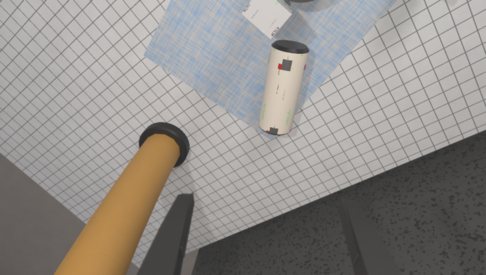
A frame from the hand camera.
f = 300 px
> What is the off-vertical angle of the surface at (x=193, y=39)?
90°.
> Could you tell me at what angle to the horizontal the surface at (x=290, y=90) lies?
23°.
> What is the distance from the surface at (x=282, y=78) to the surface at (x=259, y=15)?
4.3 inches.
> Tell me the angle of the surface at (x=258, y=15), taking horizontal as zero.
0°.
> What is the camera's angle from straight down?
31°.
